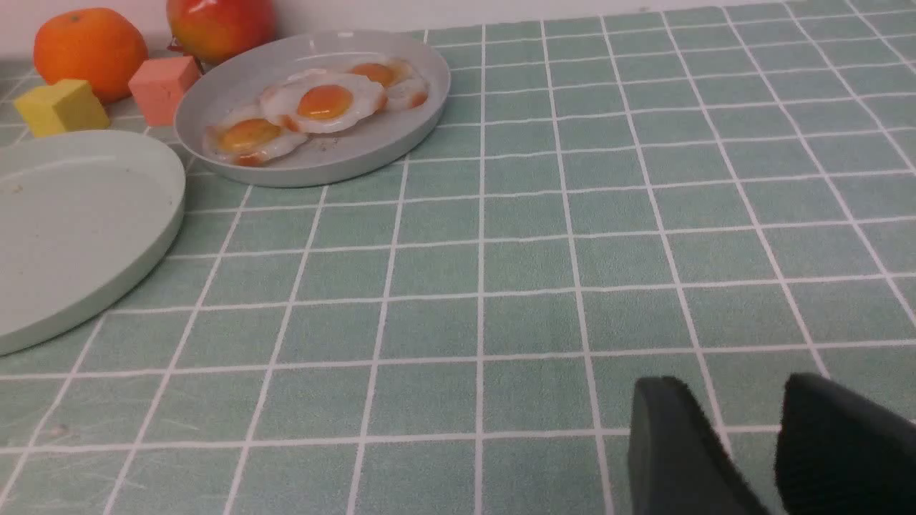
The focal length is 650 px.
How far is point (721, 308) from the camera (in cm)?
29.5
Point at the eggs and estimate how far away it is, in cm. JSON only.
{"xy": [321, 104], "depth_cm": 42.9}
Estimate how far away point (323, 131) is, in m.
0.421
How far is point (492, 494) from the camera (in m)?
0.242
